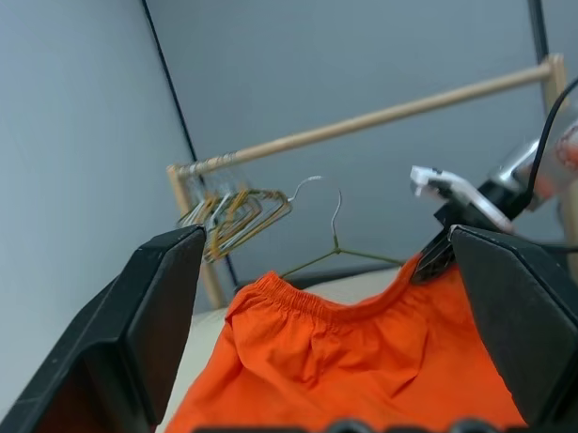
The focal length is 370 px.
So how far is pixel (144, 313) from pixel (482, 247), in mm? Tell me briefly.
Pixel (144, 313) and pixel (482, 247) are 78 mm apart.
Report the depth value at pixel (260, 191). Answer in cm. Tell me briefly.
Pixel (260, 191) appears at a camera distance of 83.6 cm.
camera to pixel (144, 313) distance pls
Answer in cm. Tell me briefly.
Pixel (144, 313) sits 6.7 cm from the camera.
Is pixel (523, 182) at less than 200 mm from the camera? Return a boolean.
False
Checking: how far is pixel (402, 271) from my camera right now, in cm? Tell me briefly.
Pixel (402, 271) has a depth from the camera of 38.2 cm.
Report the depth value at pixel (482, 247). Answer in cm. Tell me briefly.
Looking through the camera, pixel (482, 247) is about 9.0 cm away.
